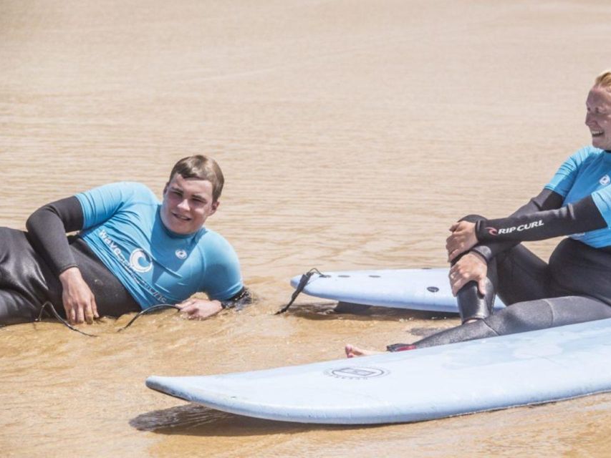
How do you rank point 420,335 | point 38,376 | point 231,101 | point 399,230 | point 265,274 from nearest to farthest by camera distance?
point 38,376, point 420,335, point 265,274, point 399,230, point 231,101

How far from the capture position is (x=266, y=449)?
6.46 meters

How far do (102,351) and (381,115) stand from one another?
19.1 metres

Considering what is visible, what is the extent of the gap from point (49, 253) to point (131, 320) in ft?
2.23

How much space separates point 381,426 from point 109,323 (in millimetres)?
3246

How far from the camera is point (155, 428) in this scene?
693 centimetres

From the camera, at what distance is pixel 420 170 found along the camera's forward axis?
807 inches

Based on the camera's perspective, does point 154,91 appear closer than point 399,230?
No

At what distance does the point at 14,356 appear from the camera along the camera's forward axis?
8813mm

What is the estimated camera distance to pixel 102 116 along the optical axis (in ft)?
89.0

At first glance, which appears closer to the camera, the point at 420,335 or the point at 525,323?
the point at 525,323

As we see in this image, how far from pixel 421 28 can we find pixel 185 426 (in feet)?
146

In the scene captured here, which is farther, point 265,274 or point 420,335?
point 265,274

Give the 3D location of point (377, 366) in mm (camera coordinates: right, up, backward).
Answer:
(252, -483, -7565)

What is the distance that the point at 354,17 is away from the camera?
179 feet

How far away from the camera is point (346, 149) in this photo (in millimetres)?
22810

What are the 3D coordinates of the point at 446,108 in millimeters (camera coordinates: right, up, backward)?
(1946, 1665, -29628)

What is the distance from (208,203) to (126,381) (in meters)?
1.73

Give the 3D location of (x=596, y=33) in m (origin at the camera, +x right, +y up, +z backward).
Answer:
(6.67, 4.49, -49.24)

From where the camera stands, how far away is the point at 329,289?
10.8 m

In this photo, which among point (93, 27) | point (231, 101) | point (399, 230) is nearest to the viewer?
point (399, 230)

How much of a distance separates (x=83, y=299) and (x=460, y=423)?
285 cm

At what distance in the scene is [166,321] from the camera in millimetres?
9981
